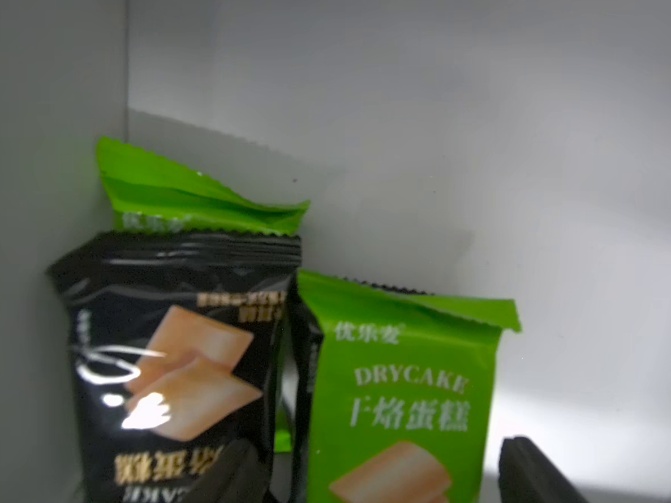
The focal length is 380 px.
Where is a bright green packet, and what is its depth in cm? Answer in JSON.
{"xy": [165, 198], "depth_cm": 9.5}
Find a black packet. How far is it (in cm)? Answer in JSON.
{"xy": [176, 394], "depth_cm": 8.1}
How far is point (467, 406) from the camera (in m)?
0.09
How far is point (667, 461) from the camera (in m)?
0.13
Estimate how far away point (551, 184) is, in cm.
10.6
